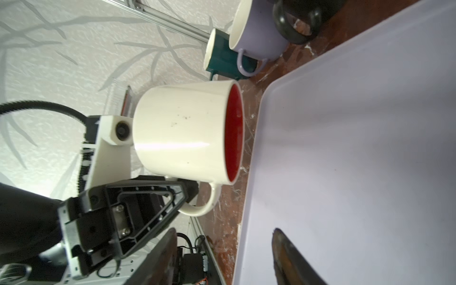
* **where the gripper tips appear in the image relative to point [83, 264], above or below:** above
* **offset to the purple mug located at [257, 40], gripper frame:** 0.06 meters right, 0.11 meters up and 0.25 meters forward
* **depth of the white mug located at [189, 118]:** 0.11 meters
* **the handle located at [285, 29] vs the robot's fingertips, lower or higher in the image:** higher
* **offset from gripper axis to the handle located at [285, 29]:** 0.07 meters right and 0.12 meters up
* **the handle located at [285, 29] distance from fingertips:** 0.21 meters
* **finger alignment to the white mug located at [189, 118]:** 0.02 meters left and 0.05 meters up
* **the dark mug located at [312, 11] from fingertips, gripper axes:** 0.11 meters right, 0.14 meters up and 0.19 meters forward
